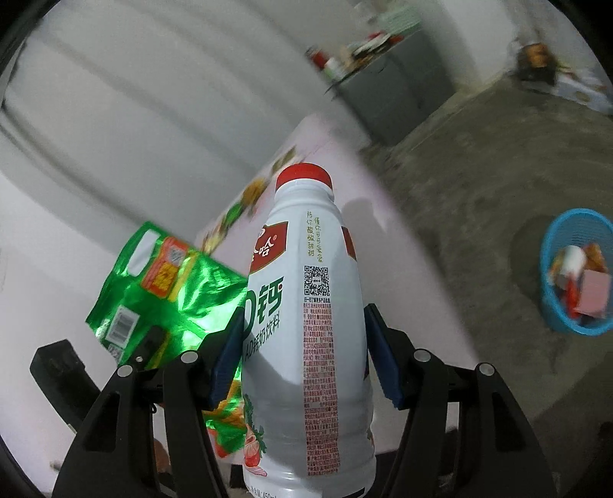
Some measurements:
- Of the grey cabinet @ (x=398, y=91) and the white drink bottle @ (x=306, y=306), which sits deeper in the scene?
- The grey cabinet.
- Farther one, the spot at pixel (x=394, y=374) or the spot at pixel (x=211, y=241)?
- The spot at pixel (x=211, y=241).
- is the spot at pixel (x=220, y=142) nearer to camera compared to the spot at pixel (x=393, y=438)
- No.
- How far off is the spot at pixel (x=295, y=152) from whoever took this picture?
- 46.8 cm.
- 10 cm: is the spot at pixel (x=148, y=419) farther than that from the camera?
- No.
- Give the depth of the spot at pixel (x=160, y=144) relative to the camera.
- 92.2 cm.
